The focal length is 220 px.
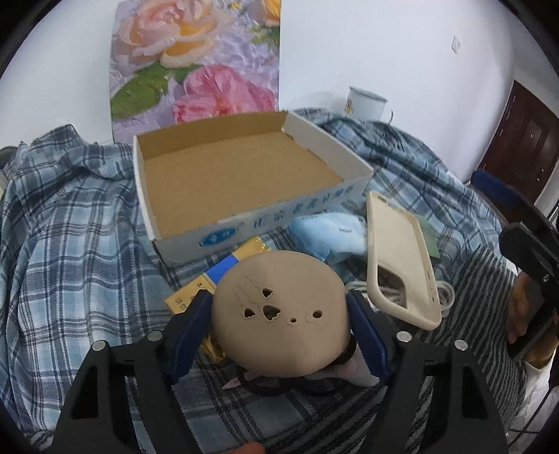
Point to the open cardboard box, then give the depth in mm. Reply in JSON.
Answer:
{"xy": [245, 223], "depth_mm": 159}

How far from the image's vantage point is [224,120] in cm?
26.3

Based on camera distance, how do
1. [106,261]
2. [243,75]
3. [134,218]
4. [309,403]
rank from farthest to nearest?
[243,75]
[134,218]
[106,261]
[309,403]

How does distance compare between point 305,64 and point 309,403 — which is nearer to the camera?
point 309,403

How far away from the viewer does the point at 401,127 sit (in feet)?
2.364

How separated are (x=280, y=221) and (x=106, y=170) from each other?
0.743 ft

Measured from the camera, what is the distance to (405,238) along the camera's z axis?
18.6 cm

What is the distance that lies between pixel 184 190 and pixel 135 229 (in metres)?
0.067

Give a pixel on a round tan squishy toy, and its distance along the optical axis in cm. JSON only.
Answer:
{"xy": [282, 314], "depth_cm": 10.4}

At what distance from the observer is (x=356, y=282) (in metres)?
0.163

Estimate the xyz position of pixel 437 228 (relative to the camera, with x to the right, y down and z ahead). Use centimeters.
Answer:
(22.0, -1.0, 23.9)

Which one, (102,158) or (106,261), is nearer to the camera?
(106,261)

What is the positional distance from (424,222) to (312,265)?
0.196m

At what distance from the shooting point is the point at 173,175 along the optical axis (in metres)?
0.221

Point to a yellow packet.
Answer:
[195,289]

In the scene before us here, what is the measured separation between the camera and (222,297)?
0.355 ft

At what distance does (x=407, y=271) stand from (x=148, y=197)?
25.4 centimetres

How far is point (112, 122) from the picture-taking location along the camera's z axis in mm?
229

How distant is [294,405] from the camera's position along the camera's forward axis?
0.100m

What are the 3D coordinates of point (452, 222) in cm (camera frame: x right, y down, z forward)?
(25.9, -2.0, 24.3)
